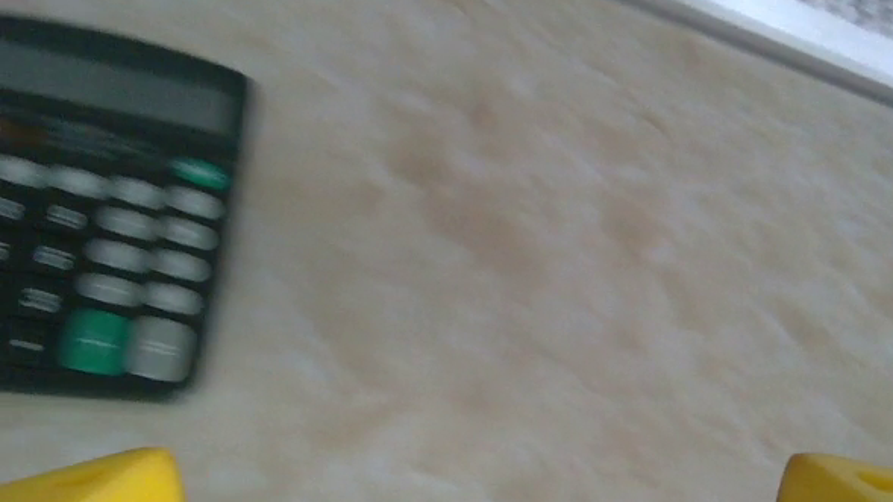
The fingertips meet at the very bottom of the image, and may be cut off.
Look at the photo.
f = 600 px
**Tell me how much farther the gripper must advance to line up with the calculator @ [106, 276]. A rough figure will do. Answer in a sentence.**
Depth-wise, along the approach, the calculator @ [106, 276] lies in front of the fingers by 13 centimeters.

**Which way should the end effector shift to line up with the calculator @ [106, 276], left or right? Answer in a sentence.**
The lateral correction needed for the calculator @ [106, 276] is to the left.

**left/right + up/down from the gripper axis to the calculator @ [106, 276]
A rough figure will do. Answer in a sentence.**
The in-plane displacement from the gripper axis to the calculator @ [106, 276] amounts to 14 centimeters to the left and 3 centimeters down.

